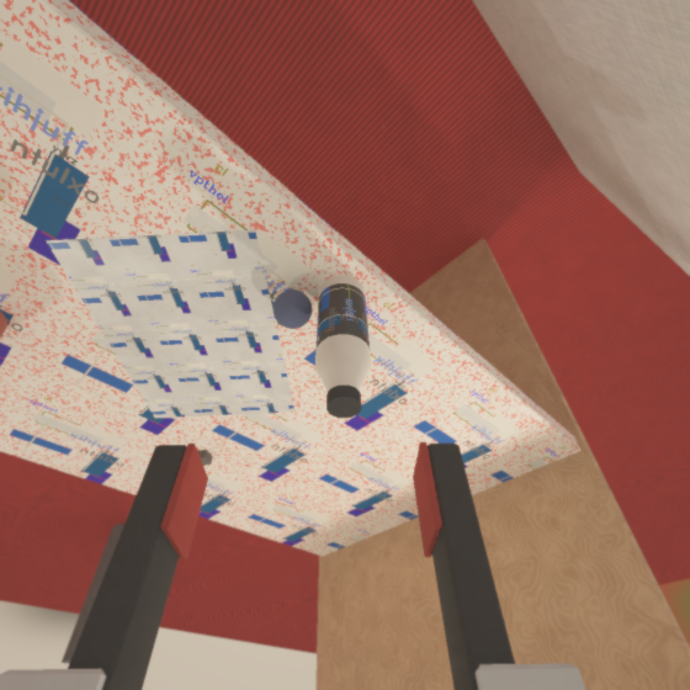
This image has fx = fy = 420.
(1) What's the camera depth reading for the spot at pixel (664, 664)?
Solution: About 51 cm
(2) Estimate the camera's range to the ball seen at (292, 308).
Solution: About 43 cm
(3) Depth reading at the bottle seen at (343, 344)?
Solution: About 37 cm
(4) Looking at this photo, what's the depth of the spot at pixel (269, 206)?
Solution: About 39 cm
